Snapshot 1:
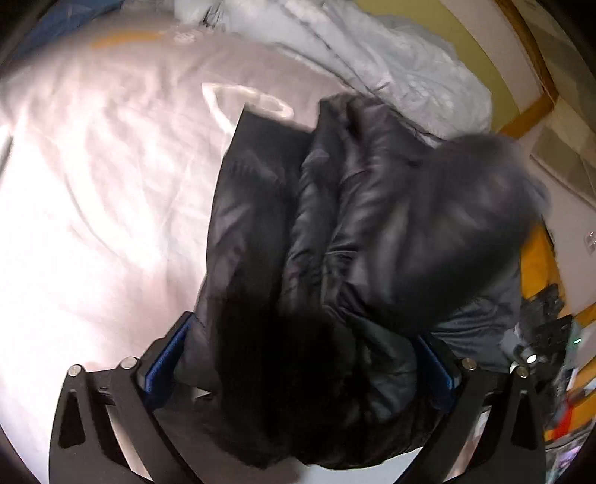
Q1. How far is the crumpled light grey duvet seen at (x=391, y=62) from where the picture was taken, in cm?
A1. 41.6

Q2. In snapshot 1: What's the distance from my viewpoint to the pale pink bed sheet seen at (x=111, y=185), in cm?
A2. 10.2

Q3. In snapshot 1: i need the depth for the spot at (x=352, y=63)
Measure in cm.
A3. 37.9

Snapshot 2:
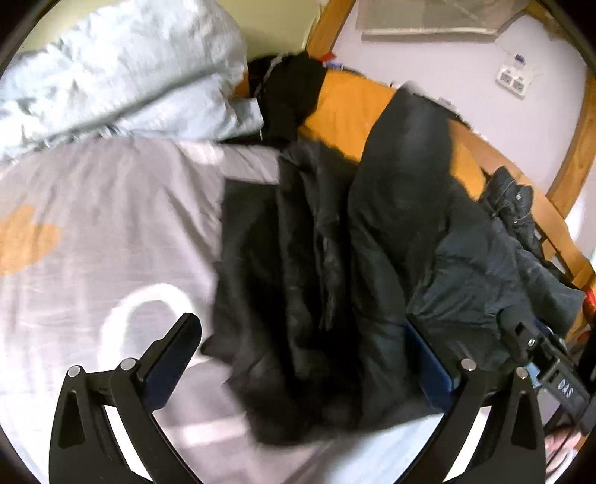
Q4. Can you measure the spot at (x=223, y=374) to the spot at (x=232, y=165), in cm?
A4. 28.9

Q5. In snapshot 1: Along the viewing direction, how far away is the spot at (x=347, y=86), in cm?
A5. 43.4

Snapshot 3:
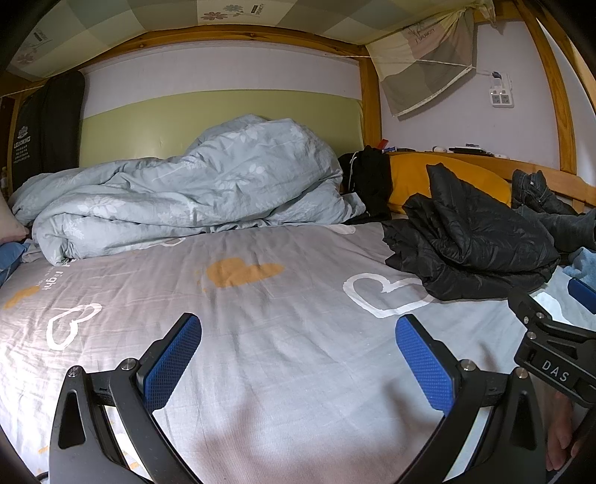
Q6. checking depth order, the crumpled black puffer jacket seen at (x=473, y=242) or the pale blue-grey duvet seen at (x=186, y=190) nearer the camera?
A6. crumpled black puffer jacket

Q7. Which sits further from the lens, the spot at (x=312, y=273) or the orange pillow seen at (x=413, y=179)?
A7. orange pillow seen at (x=413, y=179)

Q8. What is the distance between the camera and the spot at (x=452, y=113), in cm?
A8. 66.3

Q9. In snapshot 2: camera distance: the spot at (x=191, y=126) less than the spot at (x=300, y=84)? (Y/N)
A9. Y

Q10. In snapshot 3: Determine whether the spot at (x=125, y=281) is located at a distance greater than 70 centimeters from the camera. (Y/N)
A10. N

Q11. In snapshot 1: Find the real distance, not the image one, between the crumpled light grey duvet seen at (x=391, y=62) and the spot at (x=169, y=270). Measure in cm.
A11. 67.0

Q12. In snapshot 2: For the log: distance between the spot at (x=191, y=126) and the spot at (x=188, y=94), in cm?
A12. 6.5

